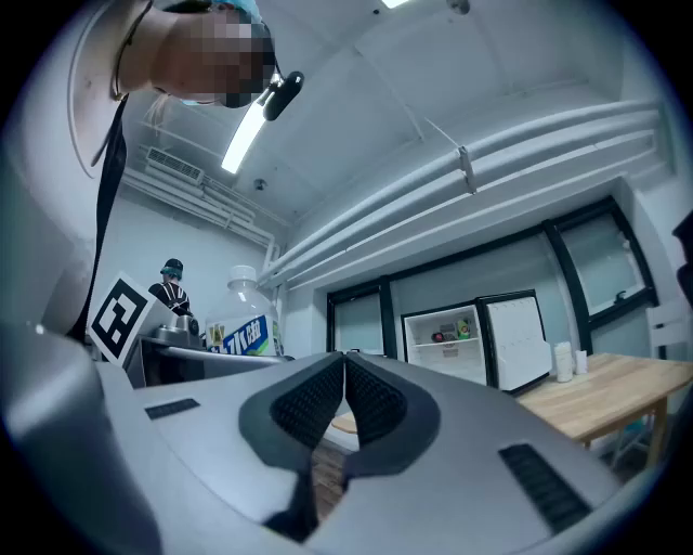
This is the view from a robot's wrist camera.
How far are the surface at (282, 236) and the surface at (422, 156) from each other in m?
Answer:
2.60 m.
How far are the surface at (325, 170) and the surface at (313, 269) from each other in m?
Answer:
1.42 m.
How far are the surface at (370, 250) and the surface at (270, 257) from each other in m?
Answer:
1.68 m.
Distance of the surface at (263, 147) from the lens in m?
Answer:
1.72 m.
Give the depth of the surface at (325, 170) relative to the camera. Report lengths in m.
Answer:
2.10 m.
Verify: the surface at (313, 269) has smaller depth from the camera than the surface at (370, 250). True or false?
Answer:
False.
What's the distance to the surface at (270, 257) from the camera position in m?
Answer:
2.49 m.
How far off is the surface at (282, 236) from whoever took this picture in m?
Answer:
2.95 m.
